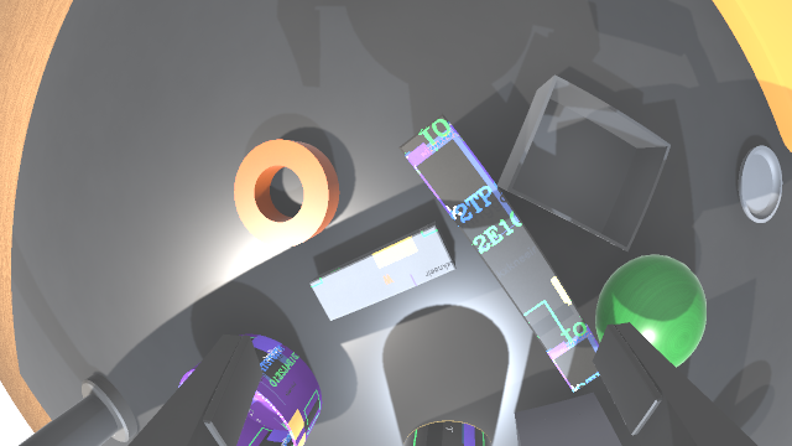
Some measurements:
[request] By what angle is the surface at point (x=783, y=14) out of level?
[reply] Approx. 0°
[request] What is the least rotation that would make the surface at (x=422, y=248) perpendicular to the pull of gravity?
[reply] Approx. 0°
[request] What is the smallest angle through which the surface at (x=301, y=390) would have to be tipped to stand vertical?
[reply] Approx. 1°
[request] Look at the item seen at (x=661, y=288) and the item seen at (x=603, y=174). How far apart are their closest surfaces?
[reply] Approx. 1.1 cm
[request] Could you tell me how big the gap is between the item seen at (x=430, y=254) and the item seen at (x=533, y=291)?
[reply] Approx. 1.4 cm
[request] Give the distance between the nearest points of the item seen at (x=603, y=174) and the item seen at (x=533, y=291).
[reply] Approx. 0.5 cm
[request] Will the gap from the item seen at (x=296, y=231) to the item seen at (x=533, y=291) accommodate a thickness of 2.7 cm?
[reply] Yep
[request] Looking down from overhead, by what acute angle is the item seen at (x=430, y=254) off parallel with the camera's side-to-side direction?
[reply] Approx. 27°
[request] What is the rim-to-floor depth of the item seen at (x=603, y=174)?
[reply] Approx. 3.4 cm
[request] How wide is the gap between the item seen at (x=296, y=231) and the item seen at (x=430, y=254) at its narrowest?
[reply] Approx. 2.3 cm
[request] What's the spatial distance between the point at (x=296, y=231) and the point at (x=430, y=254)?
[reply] Approx. 7.5 cm
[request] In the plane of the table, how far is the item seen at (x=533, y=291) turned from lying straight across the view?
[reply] Approx. 52°
